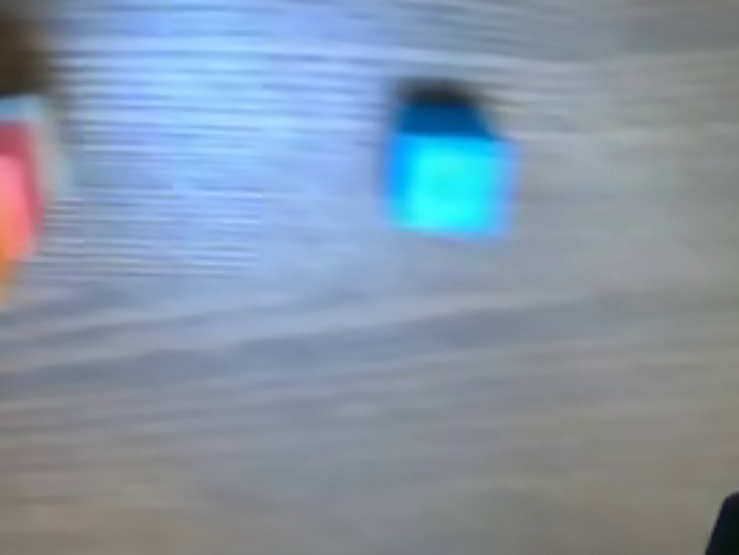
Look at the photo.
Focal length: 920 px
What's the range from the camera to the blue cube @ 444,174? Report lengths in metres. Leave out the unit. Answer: 0.238
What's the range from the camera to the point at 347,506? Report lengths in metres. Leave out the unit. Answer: 0.324
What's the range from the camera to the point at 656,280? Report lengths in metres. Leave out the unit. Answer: 0.289
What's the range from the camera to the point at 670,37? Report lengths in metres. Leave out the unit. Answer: 0.255
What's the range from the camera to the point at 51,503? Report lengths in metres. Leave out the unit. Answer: 0.314
